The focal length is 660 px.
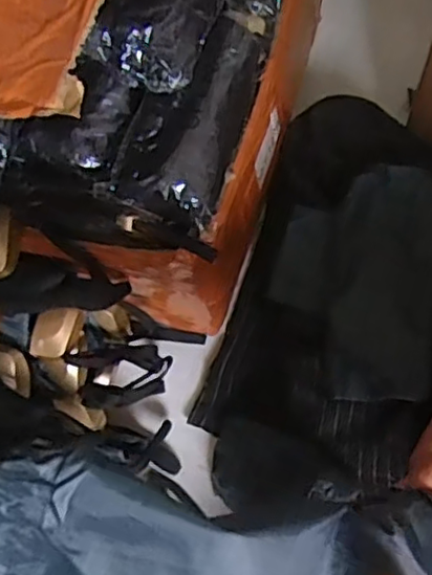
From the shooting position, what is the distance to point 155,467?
1.931 ft

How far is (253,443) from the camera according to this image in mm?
526

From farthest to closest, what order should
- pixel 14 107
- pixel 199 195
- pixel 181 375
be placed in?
1. pixel 181 375
2. pixel 199 195
3. pixel 14 107

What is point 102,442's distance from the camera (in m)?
0.531

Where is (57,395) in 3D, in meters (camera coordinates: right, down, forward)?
(-0.113, 0.078, 0.497)

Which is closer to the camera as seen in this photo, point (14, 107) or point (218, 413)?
point (14, 107)

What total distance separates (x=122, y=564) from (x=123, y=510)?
0.058 feet

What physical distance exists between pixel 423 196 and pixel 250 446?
23.8 cm

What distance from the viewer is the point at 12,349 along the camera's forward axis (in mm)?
462

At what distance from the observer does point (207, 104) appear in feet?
1.475

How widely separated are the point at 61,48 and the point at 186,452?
0.371m

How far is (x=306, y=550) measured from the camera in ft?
0.776

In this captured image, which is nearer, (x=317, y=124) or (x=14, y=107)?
(x=14, y=107)

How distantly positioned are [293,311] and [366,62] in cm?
34.4

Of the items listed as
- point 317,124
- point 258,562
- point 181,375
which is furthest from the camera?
point 181,375

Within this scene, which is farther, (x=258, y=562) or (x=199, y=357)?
(x=199, y=357)

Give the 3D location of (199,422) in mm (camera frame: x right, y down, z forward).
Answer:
(-13, 119, 590)

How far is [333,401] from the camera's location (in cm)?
48.7

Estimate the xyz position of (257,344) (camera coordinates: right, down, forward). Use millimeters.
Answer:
(34, 45, 524)

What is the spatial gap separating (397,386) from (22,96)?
31.0 centimetres

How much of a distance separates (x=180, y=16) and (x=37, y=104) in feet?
0.549

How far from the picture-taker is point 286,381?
0.508 metres

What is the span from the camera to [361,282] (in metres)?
0.477
